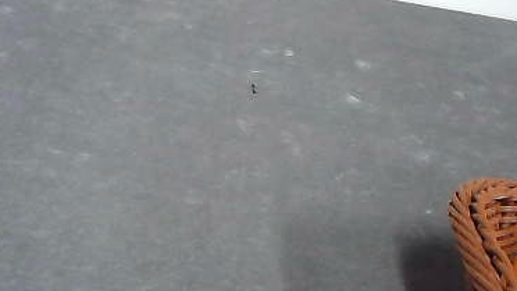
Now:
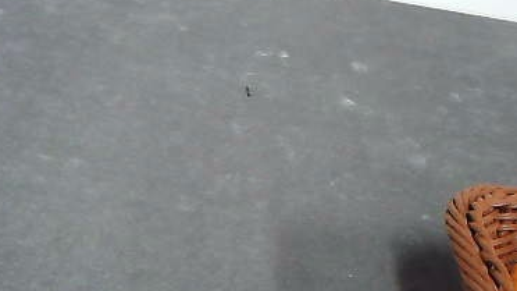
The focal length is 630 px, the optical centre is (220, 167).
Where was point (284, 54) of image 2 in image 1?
[289, 53]
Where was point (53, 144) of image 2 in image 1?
[63, 138]
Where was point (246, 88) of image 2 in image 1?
[252, 85]
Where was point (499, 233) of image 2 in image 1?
[501, 225]
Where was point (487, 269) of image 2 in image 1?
[489, 258]
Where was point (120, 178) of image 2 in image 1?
[129, 173]
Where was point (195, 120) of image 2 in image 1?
[202, 116]
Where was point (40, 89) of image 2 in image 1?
[50, 86]
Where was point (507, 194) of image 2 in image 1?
[509, 187]
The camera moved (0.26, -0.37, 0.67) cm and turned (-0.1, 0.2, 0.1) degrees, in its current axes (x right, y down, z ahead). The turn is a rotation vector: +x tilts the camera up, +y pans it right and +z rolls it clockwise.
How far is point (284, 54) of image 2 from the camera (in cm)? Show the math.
Match in image 1: (289, 53)
Lens distortion: small
Corrected for the turn = (289, 53) rotated by (0.1, -0.2, -0.1) degrees = (287, 52)
Parallax in x = 287 - 284 = 3 px, too small to triangulate
Depth by eye ≈ 54.9 cm
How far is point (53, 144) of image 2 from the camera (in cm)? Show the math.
Match in image 1: (63, 138)
Lens distortion: small
Corrected for the turn = (63, 138) rotated by (0.1, -0.2, -0.1) degrees = (61, 137)
Parallax in x = 61 - 53 = 8 px, too small to triangulate
Depth by eye ≈ 38.1 cm
